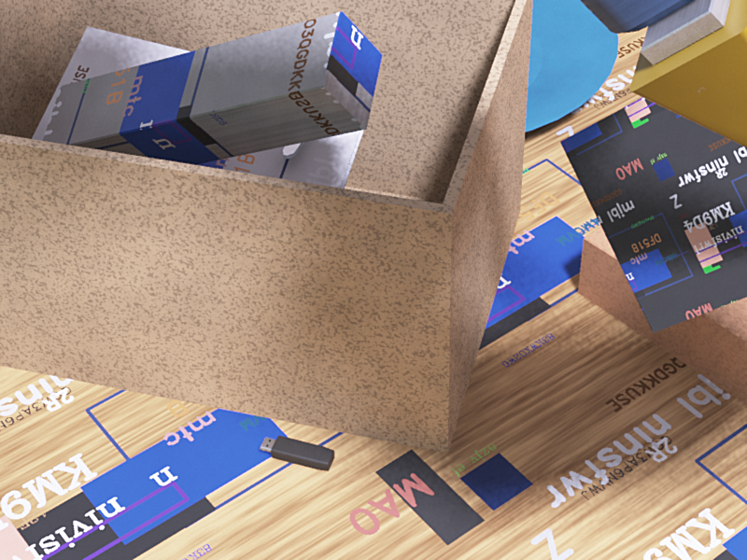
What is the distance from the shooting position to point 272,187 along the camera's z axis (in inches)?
26.14

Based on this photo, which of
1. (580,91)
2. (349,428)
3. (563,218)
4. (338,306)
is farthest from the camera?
(580,91)

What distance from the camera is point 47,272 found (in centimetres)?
75.0

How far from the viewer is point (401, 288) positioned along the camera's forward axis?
2.255ft

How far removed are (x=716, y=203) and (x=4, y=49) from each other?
513mm

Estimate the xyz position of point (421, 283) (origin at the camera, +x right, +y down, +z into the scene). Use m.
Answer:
(0.023, 0.002, 0.681)

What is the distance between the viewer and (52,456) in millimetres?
769

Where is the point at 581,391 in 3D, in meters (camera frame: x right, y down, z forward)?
(0.115, 0.062, 0.793)

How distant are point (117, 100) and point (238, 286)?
117mm

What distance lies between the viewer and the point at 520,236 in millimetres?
885

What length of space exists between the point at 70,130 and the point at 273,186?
145mm

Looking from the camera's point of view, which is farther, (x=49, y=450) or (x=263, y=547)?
(x=49, y=450)

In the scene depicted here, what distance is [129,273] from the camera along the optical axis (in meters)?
0.73

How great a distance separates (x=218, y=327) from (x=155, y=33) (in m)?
0.23

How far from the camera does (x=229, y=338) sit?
29.41 inches

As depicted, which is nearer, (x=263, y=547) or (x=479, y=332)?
(x=263, y=547)

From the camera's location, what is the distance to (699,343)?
2.576 feet

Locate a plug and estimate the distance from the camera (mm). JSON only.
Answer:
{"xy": [299, 453], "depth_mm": 757}
